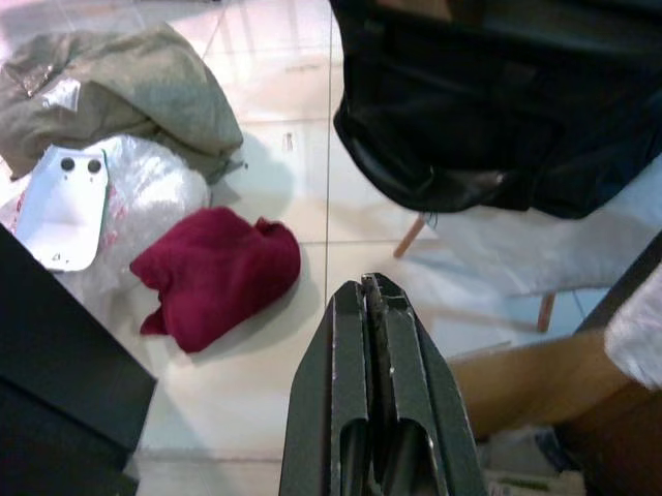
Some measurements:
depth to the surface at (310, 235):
41.4 inches.
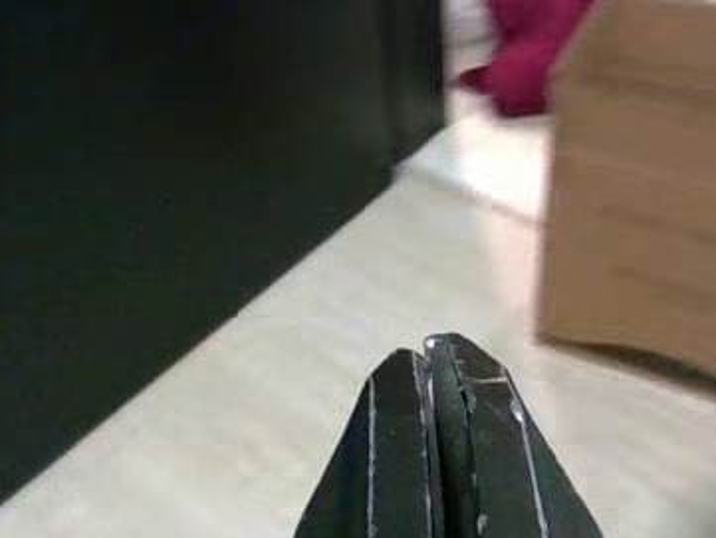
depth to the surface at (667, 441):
35.4 inches.
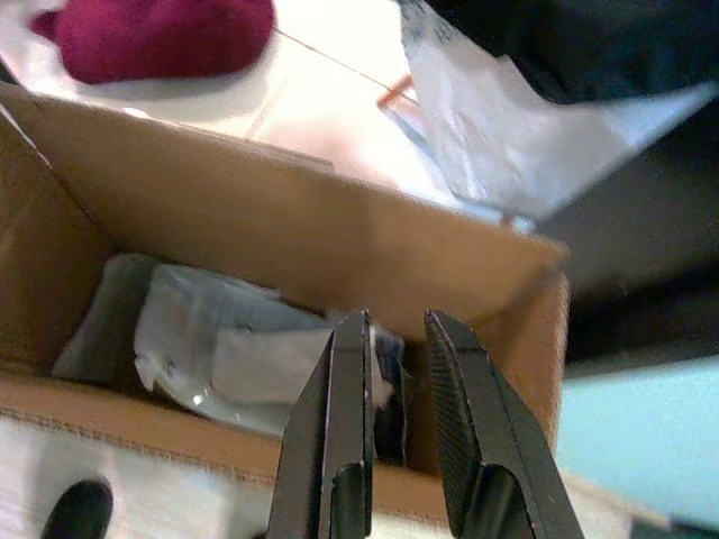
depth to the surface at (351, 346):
3.6 inches.
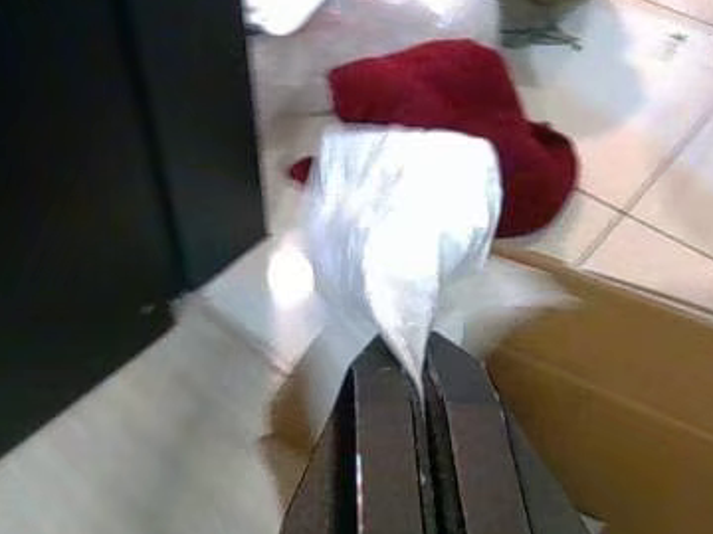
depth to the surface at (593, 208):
42.8 inches.
